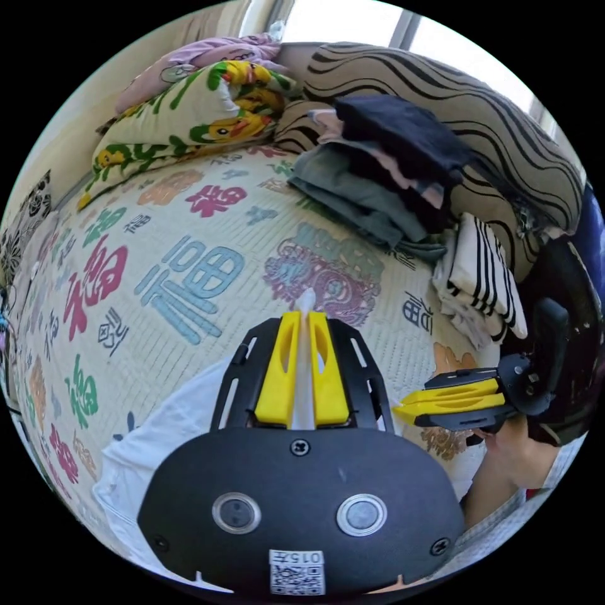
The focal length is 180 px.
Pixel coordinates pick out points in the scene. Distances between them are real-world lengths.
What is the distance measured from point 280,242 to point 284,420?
0.250m

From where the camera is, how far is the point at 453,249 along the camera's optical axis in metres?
0.254

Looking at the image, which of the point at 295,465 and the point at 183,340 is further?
the point at 183,340

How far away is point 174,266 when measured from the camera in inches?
8.45

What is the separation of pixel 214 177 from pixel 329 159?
28.1 centimetres

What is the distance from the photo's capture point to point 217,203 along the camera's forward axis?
0.285 meters

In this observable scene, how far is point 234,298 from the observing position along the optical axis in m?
0.211

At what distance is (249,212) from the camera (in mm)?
284

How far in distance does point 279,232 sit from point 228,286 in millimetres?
123

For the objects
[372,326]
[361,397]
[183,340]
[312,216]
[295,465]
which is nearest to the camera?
[295,465]

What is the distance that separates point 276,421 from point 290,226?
0.289 meters

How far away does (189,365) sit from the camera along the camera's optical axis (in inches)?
6.62

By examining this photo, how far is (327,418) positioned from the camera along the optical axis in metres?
0.060

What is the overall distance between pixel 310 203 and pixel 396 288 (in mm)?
234

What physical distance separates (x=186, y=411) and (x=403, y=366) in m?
0.268

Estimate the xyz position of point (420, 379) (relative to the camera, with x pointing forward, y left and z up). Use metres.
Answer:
(0.204, -0.160, -0.097)

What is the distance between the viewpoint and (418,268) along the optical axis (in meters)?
0.298

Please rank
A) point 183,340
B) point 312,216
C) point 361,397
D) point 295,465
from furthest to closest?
point 312,216
point 183,340
point 361,397
point 295,465

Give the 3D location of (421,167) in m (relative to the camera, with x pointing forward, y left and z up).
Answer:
(0.181, -0.178, 0.215)

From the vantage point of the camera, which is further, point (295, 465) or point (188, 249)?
point (188, 249)

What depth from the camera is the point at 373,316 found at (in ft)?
0.764

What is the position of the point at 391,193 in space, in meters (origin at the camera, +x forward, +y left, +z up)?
(0.252, -0.153, 0.206)

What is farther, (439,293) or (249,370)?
(439,293)
